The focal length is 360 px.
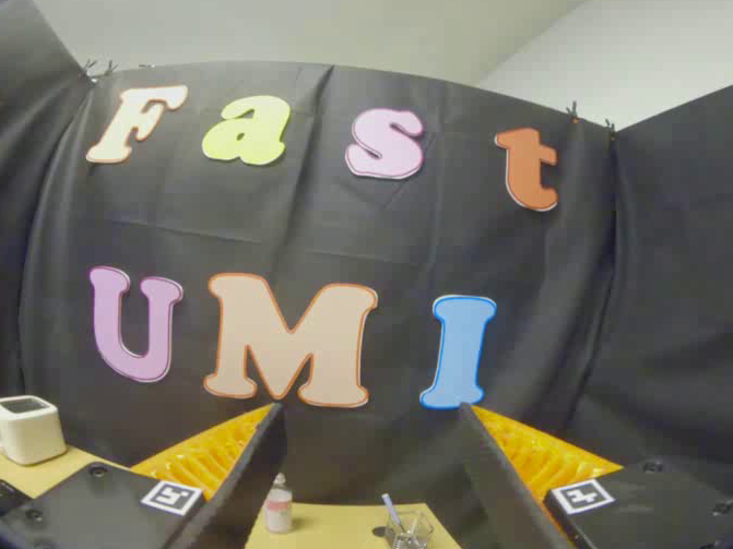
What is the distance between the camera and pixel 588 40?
998 mm

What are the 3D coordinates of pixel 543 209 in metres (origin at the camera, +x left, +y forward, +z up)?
(-0.468, 0.837, 0.194)

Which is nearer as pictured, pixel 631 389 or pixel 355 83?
pixel 631 389

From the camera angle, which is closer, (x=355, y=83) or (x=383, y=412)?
(x=383, y=412)

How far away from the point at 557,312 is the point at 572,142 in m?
0.604

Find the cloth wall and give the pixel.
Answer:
[712,299]

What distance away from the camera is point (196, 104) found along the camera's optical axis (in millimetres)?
797

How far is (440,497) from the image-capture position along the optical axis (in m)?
0.731

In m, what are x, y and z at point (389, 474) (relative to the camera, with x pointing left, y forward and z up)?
(-0.052, 0.736, -0.555)

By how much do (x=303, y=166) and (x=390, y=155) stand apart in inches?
8.73

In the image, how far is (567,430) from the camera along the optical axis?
29.27 inches

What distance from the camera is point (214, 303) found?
2.409 feet

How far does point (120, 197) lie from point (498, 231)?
0.974 metres

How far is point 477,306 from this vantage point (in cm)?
79.2

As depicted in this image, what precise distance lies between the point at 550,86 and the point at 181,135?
60.72 inches

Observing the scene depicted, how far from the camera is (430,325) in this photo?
783 millimetres

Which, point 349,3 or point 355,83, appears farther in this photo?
point 349,3

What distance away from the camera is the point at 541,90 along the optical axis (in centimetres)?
133.2
